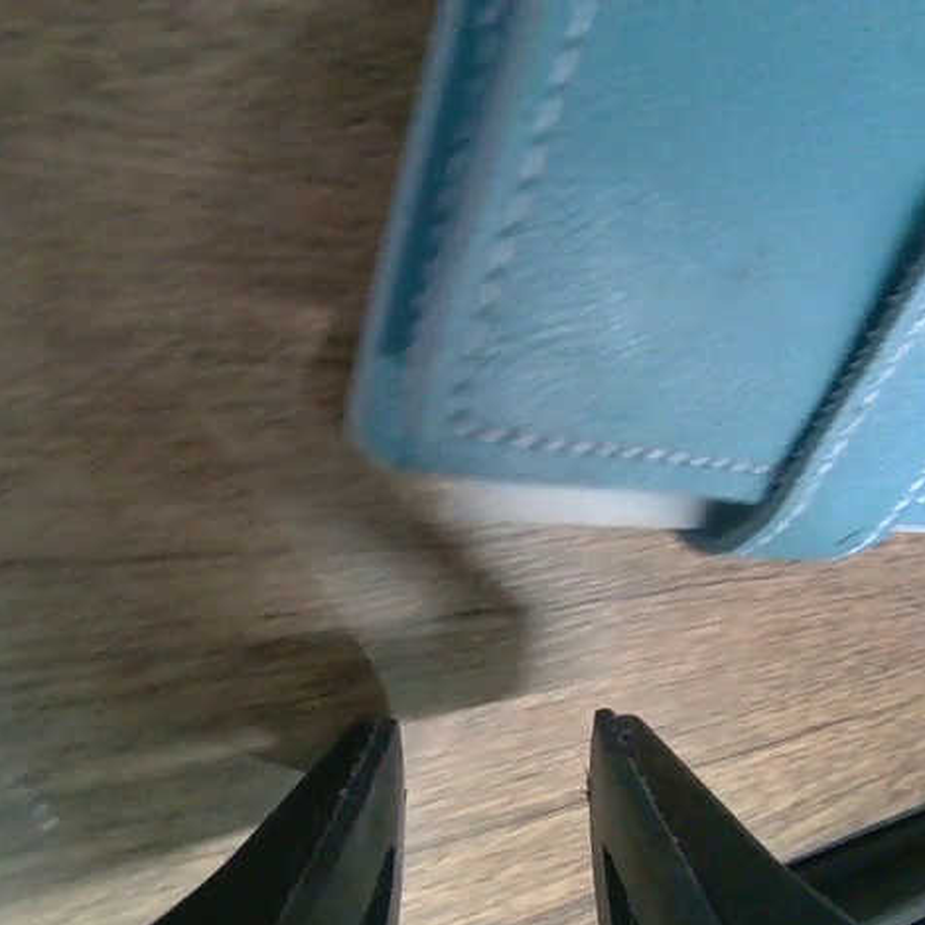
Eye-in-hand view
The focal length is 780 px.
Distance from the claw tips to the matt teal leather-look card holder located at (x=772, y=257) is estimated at 0.066 m.
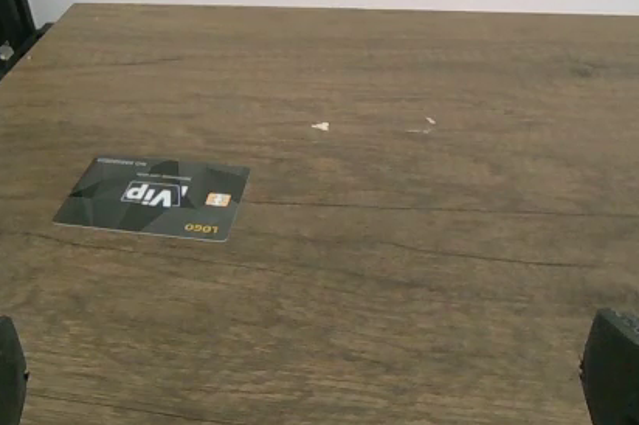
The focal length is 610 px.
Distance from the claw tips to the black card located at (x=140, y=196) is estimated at 0.221 m.
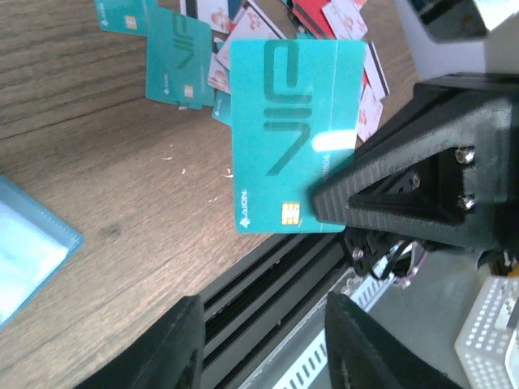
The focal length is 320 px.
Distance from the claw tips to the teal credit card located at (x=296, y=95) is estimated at 0.085 m.
